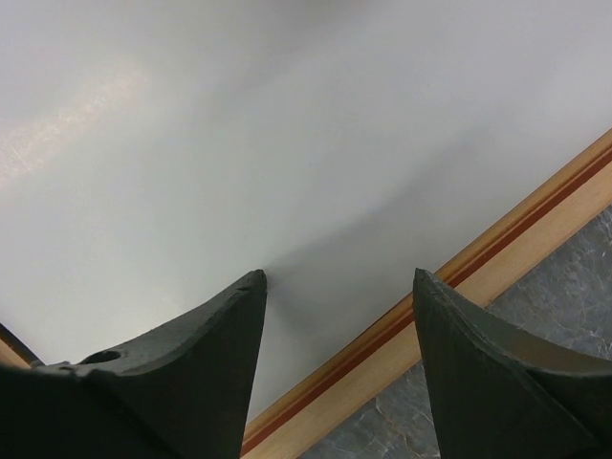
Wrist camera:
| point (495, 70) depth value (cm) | 15.7 |
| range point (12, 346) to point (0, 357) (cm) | 0.4 |
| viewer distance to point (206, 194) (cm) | 15.1 |
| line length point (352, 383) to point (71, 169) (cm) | 12.3 |
